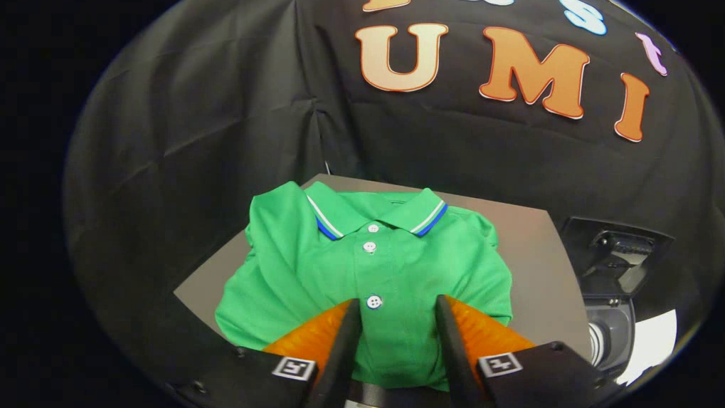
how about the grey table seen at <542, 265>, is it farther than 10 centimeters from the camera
yes

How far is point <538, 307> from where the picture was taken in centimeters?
around 15.2 centimeters

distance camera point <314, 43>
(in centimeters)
around 75.0 centimeters

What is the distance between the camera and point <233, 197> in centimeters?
around 79.3 centimeters

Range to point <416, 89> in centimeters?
around 73.9 centimeters

